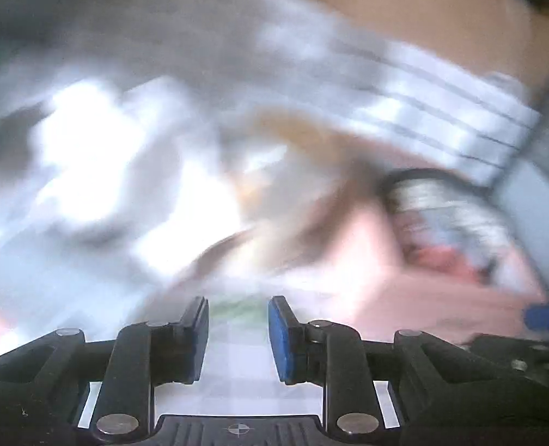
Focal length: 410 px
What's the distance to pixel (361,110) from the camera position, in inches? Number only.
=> 19.0
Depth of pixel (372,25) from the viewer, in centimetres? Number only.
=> 40.8
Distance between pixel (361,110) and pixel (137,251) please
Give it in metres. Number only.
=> 0.334
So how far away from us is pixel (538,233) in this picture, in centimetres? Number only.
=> 43.2
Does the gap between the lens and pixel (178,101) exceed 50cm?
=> no
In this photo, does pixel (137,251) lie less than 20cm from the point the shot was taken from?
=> no
